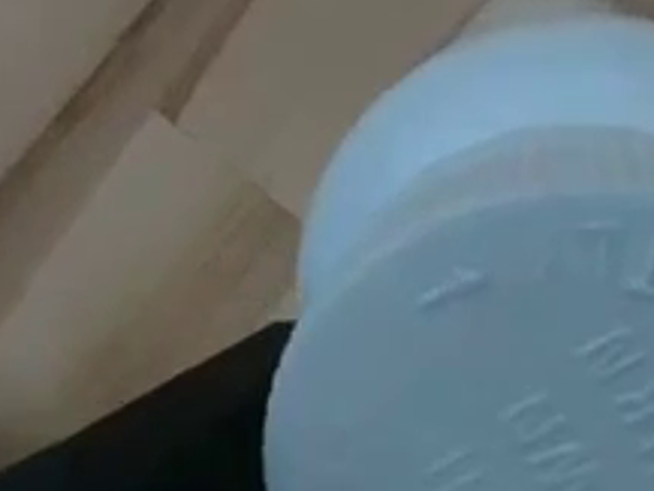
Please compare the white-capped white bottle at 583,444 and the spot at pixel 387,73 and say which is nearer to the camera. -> The white-capped white bottle at 583,444 is nearer.
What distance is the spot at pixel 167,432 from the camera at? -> Close to 0.081 m.
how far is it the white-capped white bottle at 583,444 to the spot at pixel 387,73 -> Just about 0.134 m.
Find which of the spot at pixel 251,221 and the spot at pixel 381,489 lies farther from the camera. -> It's the spot at pixel 251,221.
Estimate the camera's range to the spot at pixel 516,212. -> About 0.070 m.
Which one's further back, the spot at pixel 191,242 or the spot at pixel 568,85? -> My answer is the spot at pixel 191,242.
